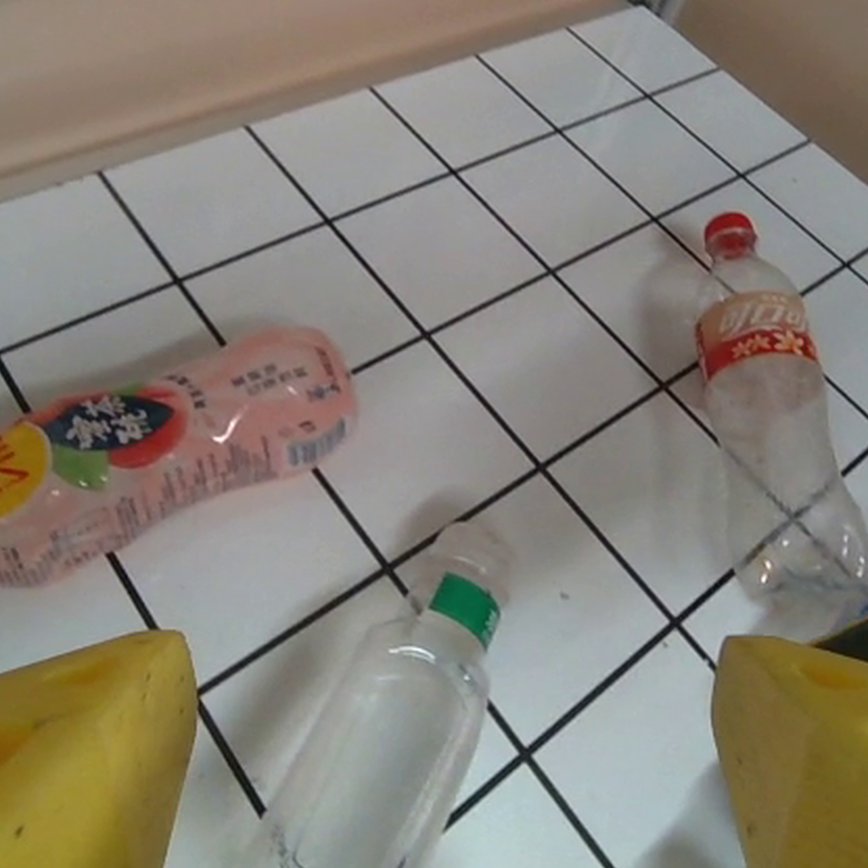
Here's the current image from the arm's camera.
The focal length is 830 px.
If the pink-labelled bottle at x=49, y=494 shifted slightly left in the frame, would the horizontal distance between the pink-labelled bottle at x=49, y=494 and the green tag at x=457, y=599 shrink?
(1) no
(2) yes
(1)
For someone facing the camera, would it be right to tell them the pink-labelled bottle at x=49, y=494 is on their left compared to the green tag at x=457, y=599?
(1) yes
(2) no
(2)
